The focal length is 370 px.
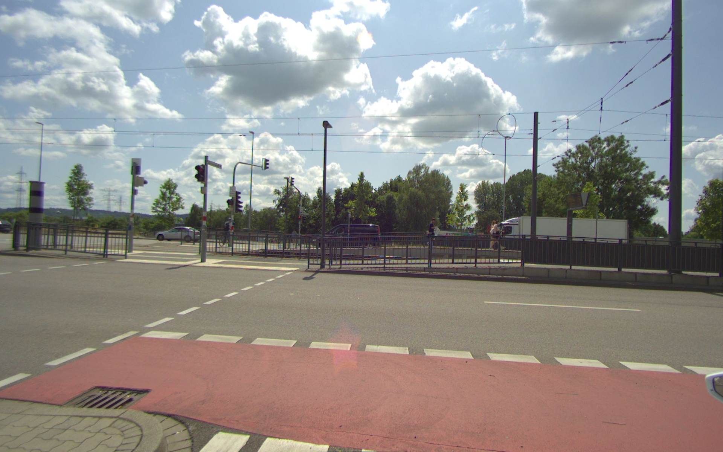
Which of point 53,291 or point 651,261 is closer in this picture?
point 53,291

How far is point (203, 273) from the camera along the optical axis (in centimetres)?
980

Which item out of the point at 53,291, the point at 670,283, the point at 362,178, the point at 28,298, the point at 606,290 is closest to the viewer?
the point at 28,298

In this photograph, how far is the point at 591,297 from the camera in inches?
328

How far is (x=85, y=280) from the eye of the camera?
8.24 m

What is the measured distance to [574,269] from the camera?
11.2 metres

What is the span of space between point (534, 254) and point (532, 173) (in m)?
13.6

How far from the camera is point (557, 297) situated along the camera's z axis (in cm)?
821

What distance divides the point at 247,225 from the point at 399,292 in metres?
37.7

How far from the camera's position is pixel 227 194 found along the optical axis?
23995 mm

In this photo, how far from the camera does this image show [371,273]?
35.8ft

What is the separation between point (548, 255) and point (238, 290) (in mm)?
9062

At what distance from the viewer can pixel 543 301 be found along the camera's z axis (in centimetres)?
760

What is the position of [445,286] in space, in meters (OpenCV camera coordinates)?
(2.06, 1.40, 9.44)

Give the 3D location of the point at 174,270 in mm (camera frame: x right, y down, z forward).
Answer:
(-5278, 1120, 10342)

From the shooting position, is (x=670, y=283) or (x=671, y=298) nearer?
(x=671, y=298)

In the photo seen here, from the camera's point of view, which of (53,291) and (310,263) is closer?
(53,291)

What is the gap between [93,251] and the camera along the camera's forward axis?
12.7 meters

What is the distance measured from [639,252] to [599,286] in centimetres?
221

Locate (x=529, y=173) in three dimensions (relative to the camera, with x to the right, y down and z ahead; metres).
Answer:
(10.43, -3.38, 23.41)

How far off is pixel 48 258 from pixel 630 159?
6382 centimetres

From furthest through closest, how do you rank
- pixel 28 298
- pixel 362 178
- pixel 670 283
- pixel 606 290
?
pixel 362 178, pixel 670 283, pixel 606 290, pixel 28 298

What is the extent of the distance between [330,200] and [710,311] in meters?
62.6
